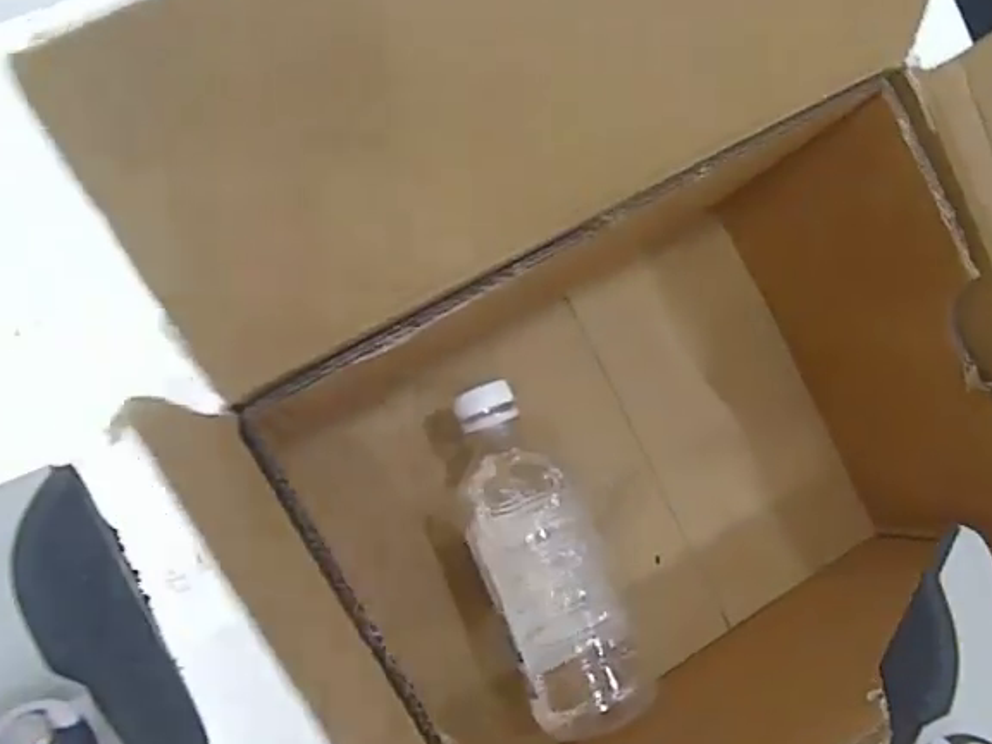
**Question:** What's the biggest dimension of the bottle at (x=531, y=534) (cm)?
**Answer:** I'd guess 18.4 centimeters.

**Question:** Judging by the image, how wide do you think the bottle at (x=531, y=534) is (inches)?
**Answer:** I'd estimate 2.4 inches.

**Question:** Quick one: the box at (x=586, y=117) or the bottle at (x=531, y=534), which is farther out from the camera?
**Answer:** Probably the bottle.

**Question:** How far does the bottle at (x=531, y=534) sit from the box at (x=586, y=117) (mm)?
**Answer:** About 207 millimeters apart.

